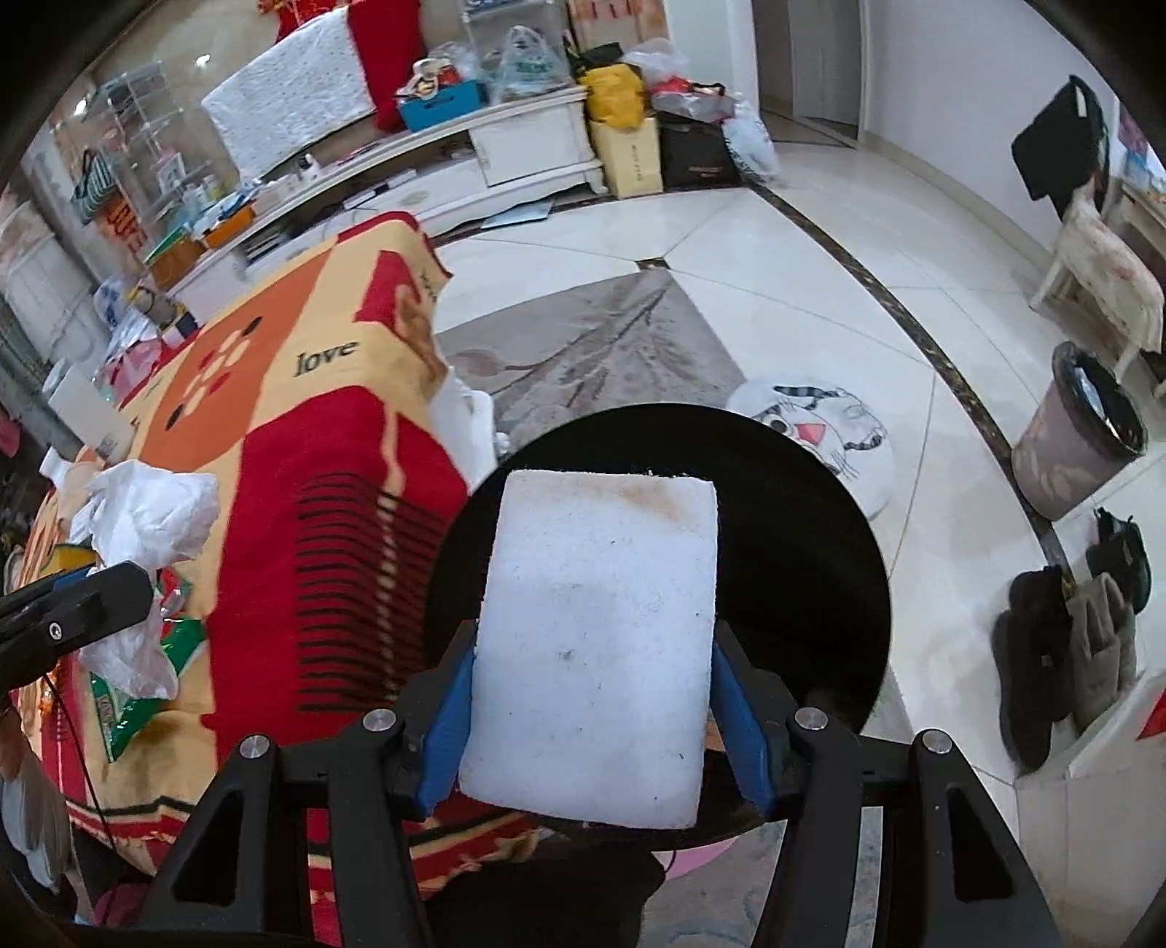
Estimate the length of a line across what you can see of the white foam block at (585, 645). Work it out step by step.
Real size: about 5.4 cm
Edge pixels: (478, 635), (710, 657)
Size in the image = sqrt((710 - 478)^2 + (657 - 635)^2) = 233 px
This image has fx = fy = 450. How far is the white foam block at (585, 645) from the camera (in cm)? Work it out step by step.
Distance from the camera = focal length * real size / size in the image = 450 * 5.4 / 233 = 10.4 cm
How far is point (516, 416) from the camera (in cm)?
87.1
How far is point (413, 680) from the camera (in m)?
0.088
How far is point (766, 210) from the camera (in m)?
1.213
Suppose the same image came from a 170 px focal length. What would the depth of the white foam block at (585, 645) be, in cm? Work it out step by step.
Distance from the camera = focal length * real size / size in the image = 170 * 5.4 / 233 = 3.9 cm
